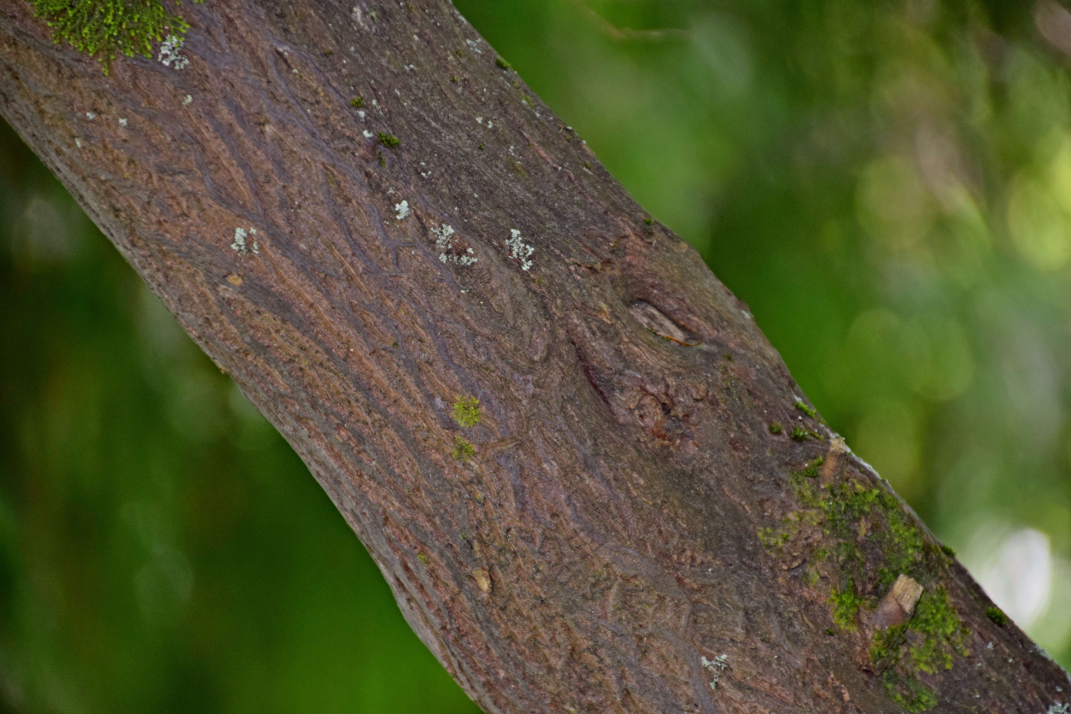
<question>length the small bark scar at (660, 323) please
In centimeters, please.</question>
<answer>around 2.1 cm</answer>
